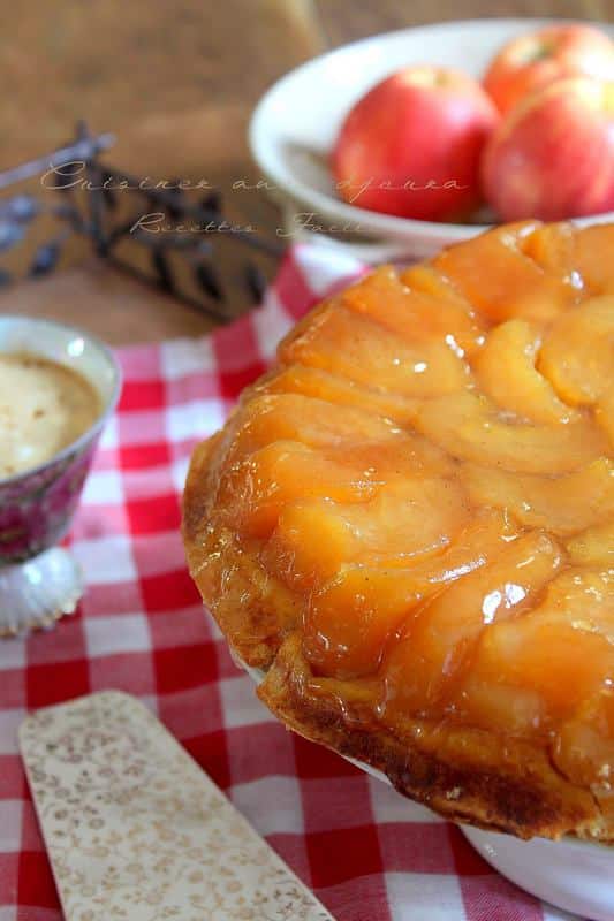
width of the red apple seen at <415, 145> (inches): 2.8
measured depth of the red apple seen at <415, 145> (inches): 32.3
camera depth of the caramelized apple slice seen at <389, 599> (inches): 18.7
